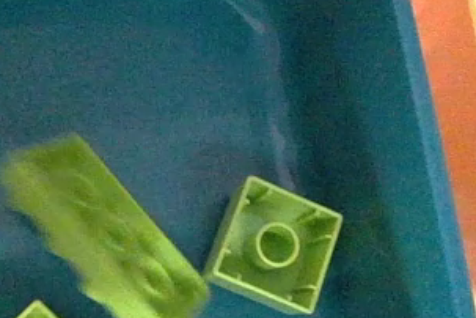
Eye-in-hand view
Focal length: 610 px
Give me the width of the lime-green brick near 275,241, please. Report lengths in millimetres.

33 mm

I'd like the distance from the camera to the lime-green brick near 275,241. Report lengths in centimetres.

18.2 cm

